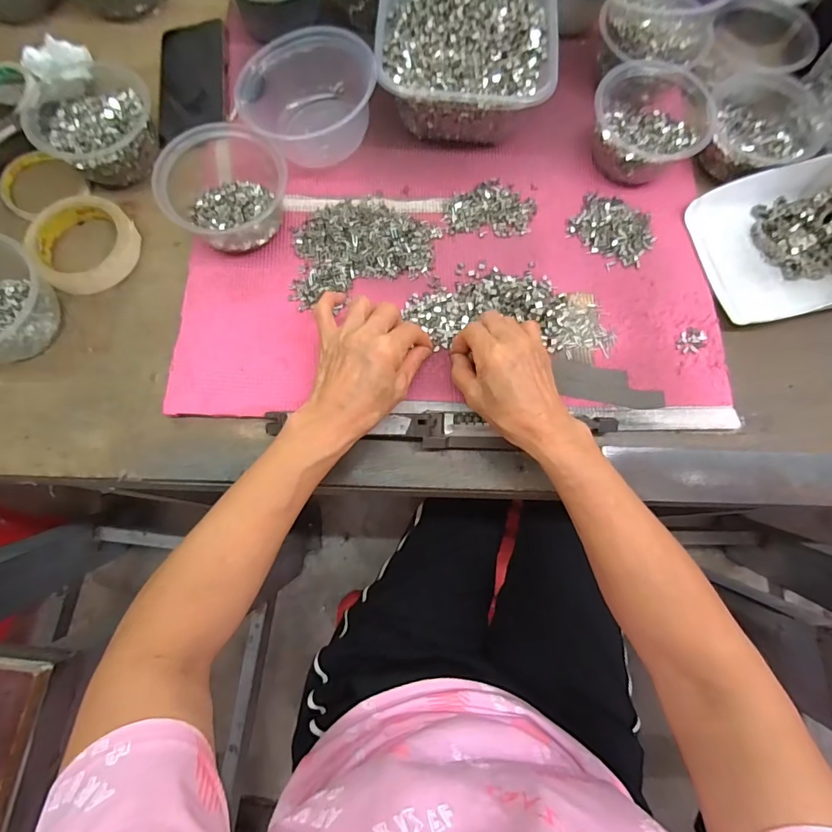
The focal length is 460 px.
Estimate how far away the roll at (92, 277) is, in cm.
44.7
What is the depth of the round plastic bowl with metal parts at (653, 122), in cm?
47.0
